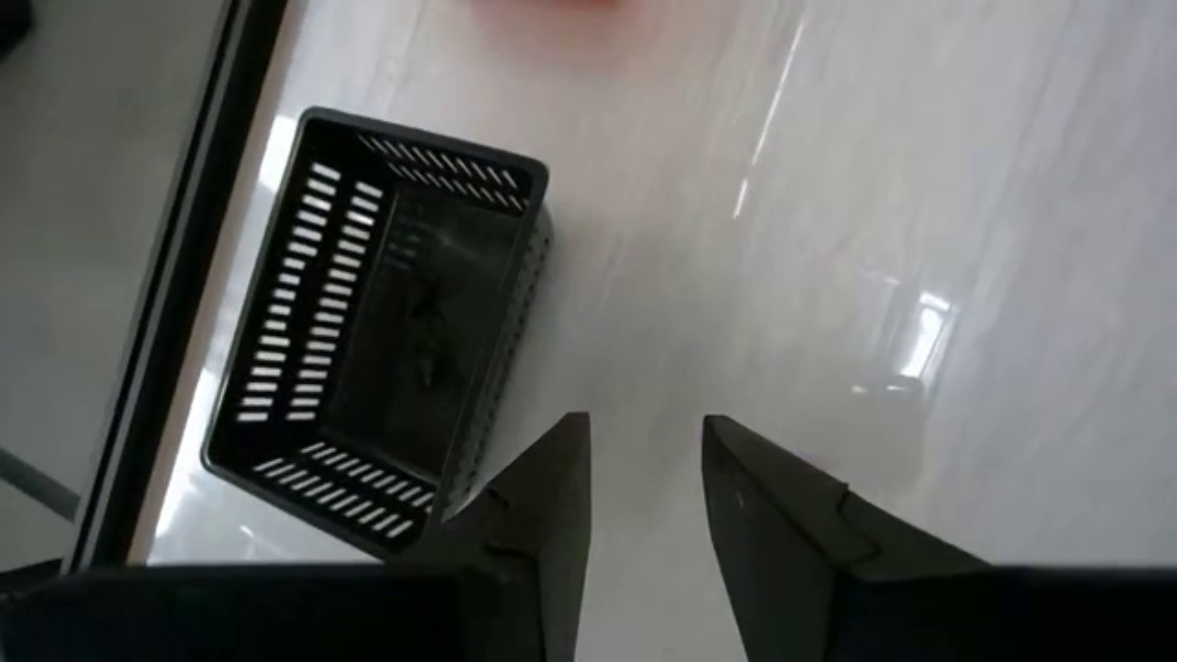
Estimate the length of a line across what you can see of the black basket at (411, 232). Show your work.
True span ≈ 15.5 cm
Edge pixels: (318, 527), (438, 137)
Apparent span = √((438 − 318)² + (527 − 137)²) = 408 px
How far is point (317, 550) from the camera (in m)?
0.292
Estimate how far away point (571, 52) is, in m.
0.267
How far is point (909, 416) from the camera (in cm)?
22.0
